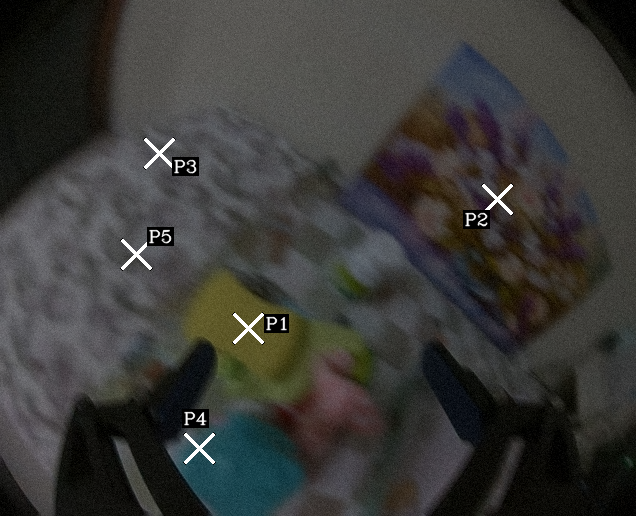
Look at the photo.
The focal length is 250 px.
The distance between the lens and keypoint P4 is 0.121 meters.
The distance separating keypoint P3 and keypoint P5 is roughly 0.212 meters.
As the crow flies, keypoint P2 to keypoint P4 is 0.522 meters.
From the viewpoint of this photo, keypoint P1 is 0.208 meters away.
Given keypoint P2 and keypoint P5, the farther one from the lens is keypoint P2.
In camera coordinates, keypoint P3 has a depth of 0.325 meters.
